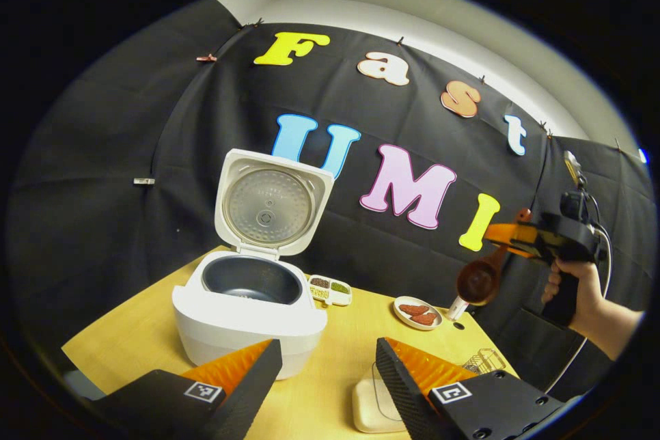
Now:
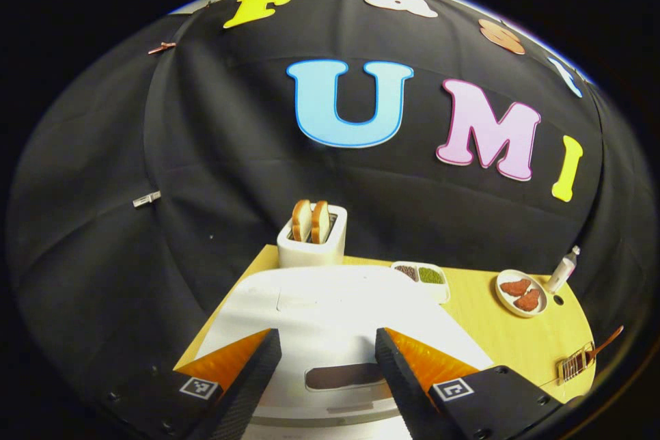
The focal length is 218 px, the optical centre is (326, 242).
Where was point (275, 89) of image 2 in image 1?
[264, 132]
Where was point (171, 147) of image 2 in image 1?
[177, 149]
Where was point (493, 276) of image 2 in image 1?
[394, 299]
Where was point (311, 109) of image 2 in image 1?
[283, 153]
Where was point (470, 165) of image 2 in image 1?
[384, 212]
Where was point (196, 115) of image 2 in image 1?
[205, 132]
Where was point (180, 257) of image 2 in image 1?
[147, 238]
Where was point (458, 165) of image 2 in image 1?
[375, 211]
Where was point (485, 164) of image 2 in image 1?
[397, 213]
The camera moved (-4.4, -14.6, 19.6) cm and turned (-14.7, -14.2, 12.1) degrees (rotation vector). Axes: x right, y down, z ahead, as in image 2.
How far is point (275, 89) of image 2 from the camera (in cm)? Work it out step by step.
Same point in image 1: (264, 132)
Lens distortion: too large to triangulate
Depth: about 43.5 cm
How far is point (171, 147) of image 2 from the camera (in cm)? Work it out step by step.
Same point in image 1: (177, 149)
Lens distortion: too large to triangulate
Depth: about 52.8 cm
